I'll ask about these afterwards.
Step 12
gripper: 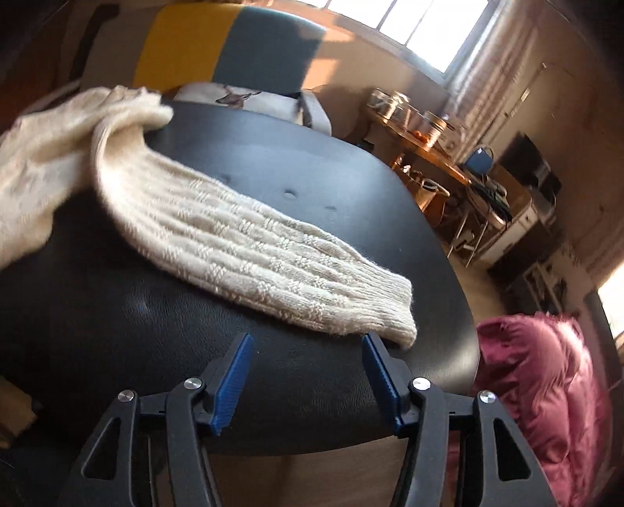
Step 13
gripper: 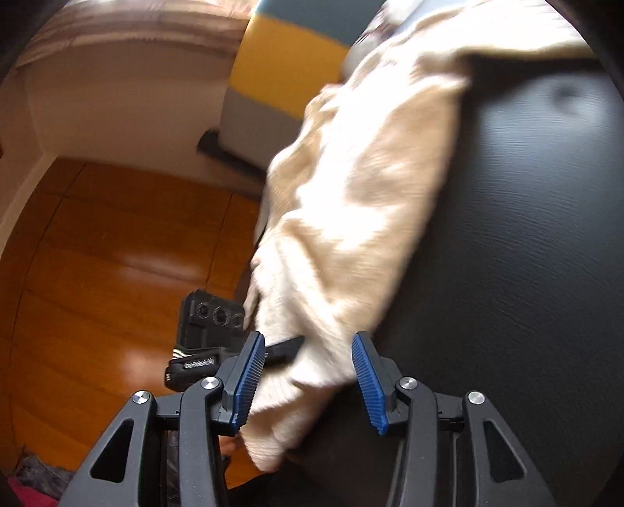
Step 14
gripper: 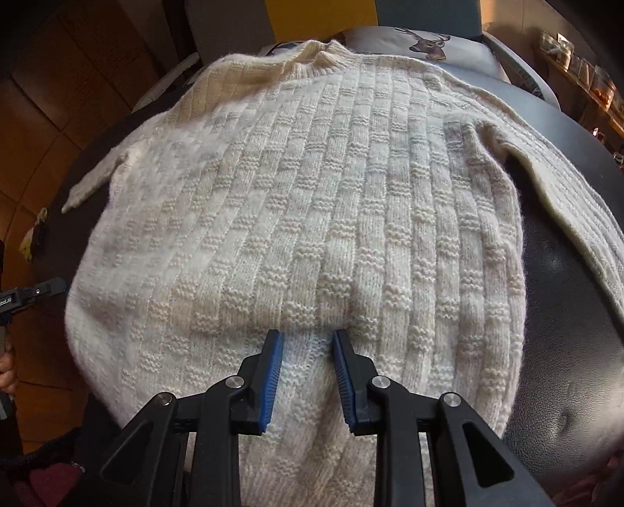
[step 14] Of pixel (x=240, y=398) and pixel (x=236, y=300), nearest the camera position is pixel (x=240, y=398).
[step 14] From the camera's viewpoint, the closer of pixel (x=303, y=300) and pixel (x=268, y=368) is pixel (x=268, y=368).
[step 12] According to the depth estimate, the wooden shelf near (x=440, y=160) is 838 millimeters from the camera.
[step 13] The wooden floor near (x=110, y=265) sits 1183 millimeters from the camera.
